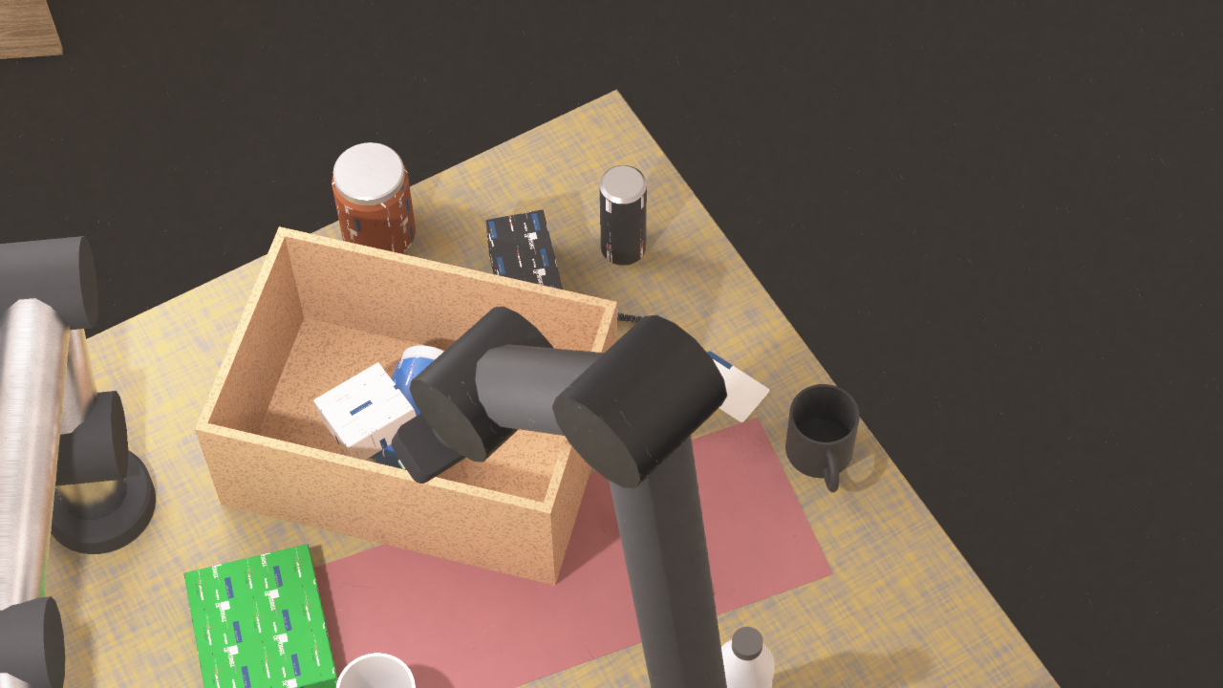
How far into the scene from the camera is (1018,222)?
3622 mm

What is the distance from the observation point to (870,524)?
2.405 meters

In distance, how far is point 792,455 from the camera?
2.426 meters

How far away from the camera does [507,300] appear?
2390mm

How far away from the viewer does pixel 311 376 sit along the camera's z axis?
250.2 cm

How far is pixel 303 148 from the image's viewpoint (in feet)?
12.171

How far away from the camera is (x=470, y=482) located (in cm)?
243.0

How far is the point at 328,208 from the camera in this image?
3646mm

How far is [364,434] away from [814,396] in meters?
0.492

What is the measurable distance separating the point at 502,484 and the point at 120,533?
1.352 feet

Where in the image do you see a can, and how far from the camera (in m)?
(623,214), 2.486 m

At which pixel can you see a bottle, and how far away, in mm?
[747, 660], 2140 mm

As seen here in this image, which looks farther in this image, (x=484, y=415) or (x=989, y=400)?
(x=989, y=400)

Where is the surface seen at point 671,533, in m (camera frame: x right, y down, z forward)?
(0.046, 0.147, 1.719)

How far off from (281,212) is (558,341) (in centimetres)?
131.8

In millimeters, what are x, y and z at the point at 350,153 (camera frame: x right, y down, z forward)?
(-296, -216, 2508)

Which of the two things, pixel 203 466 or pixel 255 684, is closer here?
pixel 255 684

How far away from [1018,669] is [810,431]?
0.349m

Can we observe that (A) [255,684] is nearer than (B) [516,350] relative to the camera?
No
